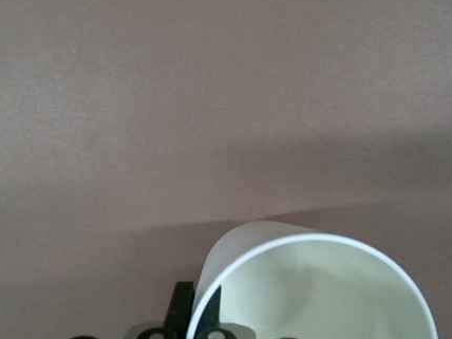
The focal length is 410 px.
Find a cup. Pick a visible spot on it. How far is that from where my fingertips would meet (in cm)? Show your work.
Where the fingertips would meet: pixel (196, 322), depth ≈ 16.4 cm
Cup: pixel (325, 289), depth ≈ 19.6 cm
Forward = object depth - fingertip depth = 19.6 - 16.4 = 3.2 cm
Right of the fingertips ≈ 6.0 cm
Down from the fingertips ≈ -0.3 cm
Straight-line distance = sqrt(forward^2 + right^2 + down^2) = sqrt(3.2^2 + 6.0^2 + (-0.3)^2) = 6.8 cm
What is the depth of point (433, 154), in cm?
21.2
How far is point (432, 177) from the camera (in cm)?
21.3
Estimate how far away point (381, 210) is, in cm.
21.5
